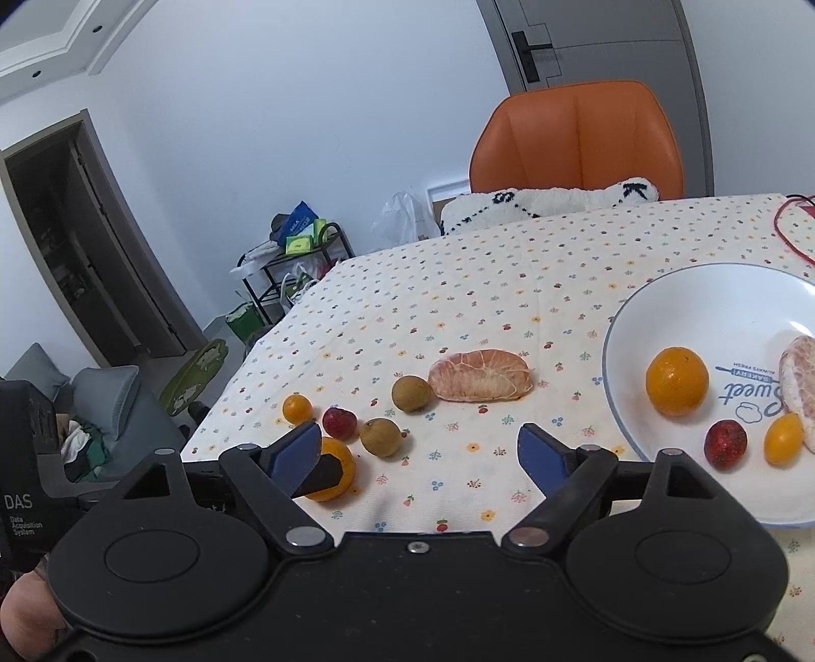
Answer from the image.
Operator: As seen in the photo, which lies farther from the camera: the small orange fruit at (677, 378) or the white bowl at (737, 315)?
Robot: The white bowl
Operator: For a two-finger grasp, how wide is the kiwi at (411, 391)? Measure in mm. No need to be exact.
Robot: 28 mm
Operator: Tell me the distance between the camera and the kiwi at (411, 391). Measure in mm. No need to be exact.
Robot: 263 mm
